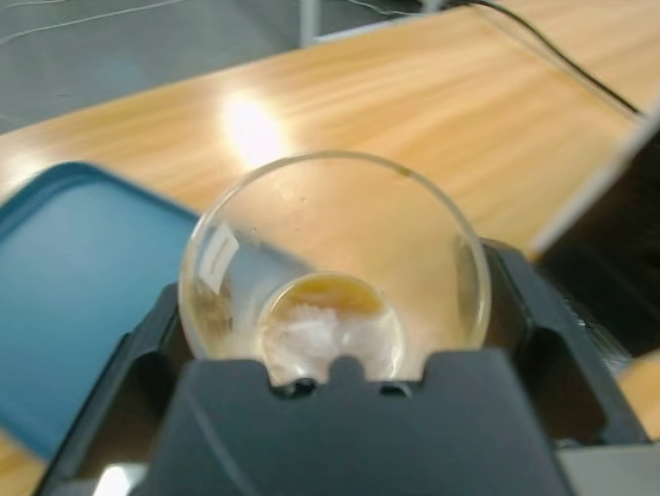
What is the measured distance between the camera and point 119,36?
1713 mm

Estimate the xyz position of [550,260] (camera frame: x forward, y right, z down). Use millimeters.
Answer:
(232, 146, 8)

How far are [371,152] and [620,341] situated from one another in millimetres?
233

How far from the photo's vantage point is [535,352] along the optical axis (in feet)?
0.259

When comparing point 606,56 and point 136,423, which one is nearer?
point 136,423

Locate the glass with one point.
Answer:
(332, 264)

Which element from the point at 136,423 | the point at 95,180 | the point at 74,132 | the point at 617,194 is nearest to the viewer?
the point at 136,423

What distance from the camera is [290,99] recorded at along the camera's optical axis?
0.357 m

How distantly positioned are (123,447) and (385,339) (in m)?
0.076

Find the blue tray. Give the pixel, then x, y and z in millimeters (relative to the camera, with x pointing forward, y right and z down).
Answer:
[54, 287], at (230, -179, 26)

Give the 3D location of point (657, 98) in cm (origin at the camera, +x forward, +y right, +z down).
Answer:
(41.4, 37.8, -17.3)

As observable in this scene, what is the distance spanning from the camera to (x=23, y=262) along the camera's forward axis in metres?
0.238

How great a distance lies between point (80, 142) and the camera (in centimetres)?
30.5

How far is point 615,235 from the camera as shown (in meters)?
0.190

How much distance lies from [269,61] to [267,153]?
0.439ft

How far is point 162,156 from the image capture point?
30.3cm

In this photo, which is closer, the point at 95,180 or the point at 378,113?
the point at 95,180

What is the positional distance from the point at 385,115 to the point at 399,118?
14 millimetres

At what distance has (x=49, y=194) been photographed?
26.9 cm
